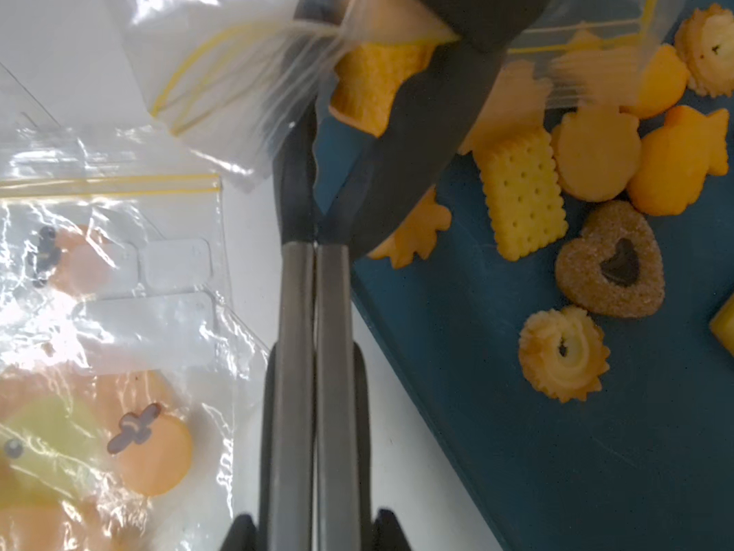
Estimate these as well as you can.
required jaw opening for the heart at column 609, row 263 - 5 cm
point-to-point distance the blue tray at column 724, row 518–the heart at column 609, row 263 - 13 cm
the blue tray distance from viewpoint - 23 cm
